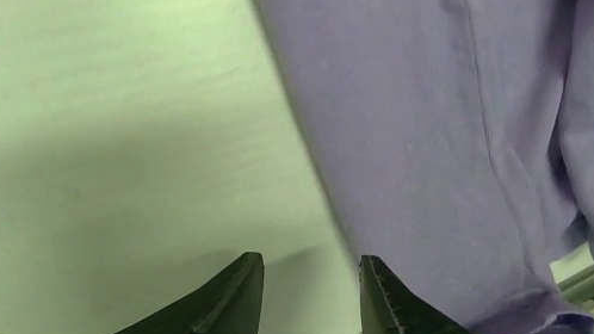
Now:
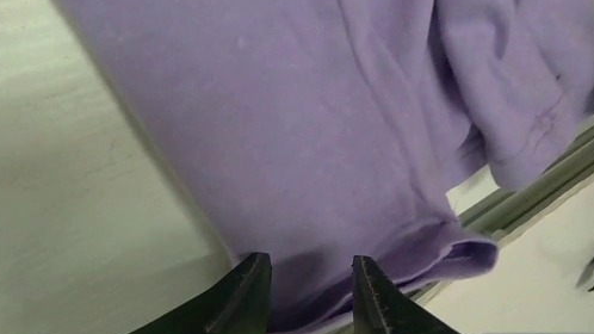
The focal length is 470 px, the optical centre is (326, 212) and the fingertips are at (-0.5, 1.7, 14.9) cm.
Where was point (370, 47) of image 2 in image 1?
[502, 149]
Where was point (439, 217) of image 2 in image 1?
[543, 288]
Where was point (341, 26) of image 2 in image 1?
[482, 135]
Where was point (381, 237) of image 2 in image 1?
[492, 300]
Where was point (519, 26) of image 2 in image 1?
out of view
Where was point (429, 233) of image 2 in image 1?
[534, 300]
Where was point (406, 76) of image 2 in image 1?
[528, 173]
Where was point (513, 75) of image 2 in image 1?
out of view
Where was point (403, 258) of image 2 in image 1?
[510, 319]
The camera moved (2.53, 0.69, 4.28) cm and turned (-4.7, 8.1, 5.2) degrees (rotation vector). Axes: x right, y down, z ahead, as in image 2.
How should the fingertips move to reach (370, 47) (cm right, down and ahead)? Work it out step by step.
In image 1: (502, 149)
Lens distortion: small
Without the rotation = (502, 149) rotated by (4.7, -8.1, -5.2) degrees = (424, 100)
Parallax in x = 424 - 370 = 54 px
Pixels from centre = 424 - 326 = 98 px
Depth = (focal length * move right - pixels from centre * move ahead) / parallax = (470 * 2.53 - 98 * 4.28) / 54 = (1189.1 - 419.44) / 54 = 769.66 / 54 = 14.3 cm
Right of the camera = (x - centre x) * depth / focal length = (370 - 326) * 14.3 / 470 = 1.3 cm
Down from the camera = (y - centre y) * depth / focal length = (47 - 212) * 14.3 / 470 = -5.0 cm
Offset = (right, down, depth) - fingertips = (1.3, -5.0, 14.3) - (-0.5, 1.7, 14.9) = (1.8, -6.7, -0.6) cm
Between the fingers? no
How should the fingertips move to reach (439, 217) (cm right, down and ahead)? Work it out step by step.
In image 1: (543, 288)
Lens distortion: small
Without the rotation = (543, 288) rotated by (4.7, -8.1, -5.2) degrees = (469, 230)
Parallax in x = 469 - 439 = 30 px
Pixels from centre = 469 - 326 = 143 px
Depth = (focal length * move right - pixels from centre * move ahead) / parallax = (470 * 2.53 - 143 * 4.28) / 30 = (1189.1 - 612.04) / 30 = 577.06 / 30 = 19.2 cm
Right of the camera = (x - centre x) * depth / focal length = (439 - 326) * 19.2 / 470 = 4.6 cm
Down from the camera = (y - centre y) * depth / focal length = (217 - 212) * 19.2 / 470 = 0.2 cm
Offset = (right, down, depth) - fingertips = (4.6, 0.2, 19.2) - (-0.5, 1.7, 14.9) = (5.1, -1.5, 4.3) cm
Between the fingers? no
